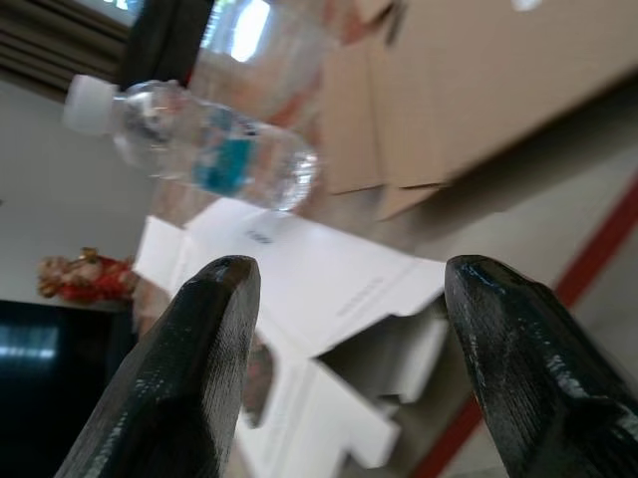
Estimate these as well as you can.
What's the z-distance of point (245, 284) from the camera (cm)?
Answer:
8.6 cm
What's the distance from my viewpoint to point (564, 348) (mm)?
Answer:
61 mm
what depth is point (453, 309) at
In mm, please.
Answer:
98 mm
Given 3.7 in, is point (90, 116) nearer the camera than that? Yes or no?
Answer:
no
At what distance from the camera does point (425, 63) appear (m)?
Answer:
0.156 m
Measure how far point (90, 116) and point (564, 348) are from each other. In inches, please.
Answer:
9.4 in
